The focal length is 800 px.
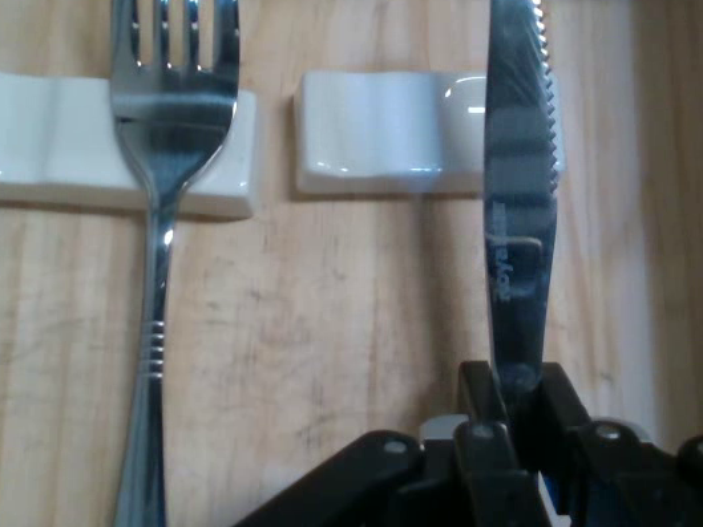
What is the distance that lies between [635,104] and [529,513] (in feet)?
0.589

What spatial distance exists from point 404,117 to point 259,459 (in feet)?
0.339

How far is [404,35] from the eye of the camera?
0.252 metres

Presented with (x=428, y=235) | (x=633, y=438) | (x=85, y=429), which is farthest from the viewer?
(x=428, y=235)

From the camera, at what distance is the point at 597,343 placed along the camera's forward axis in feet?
0.761

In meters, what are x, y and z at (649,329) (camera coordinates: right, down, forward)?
(0.087, 0.019, 0.234)

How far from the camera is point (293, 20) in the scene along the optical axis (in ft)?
0.821

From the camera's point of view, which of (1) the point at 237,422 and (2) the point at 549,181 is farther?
(1) the point at 237,422

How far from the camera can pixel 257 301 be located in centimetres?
22.6

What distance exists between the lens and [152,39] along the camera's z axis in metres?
0.227

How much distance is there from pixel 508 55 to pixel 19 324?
14.6cm

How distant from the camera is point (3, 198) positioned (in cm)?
22.4

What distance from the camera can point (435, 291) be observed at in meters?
0.232

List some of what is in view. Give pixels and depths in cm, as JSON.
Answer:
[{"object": "steel fork", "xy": [169, 144], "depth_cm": 21.5}, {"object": "steel knife", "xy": [521, 185], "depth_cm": 17.1}]

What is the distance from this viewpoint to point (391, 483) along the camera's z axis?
0.417ft

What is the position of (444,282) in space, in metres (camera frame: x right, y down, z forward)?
(0.027, 0.005, 0.233)

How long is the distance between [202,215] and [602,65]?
13.3cm

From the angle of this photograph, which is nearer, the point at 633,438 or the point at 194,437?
the point at 633,438
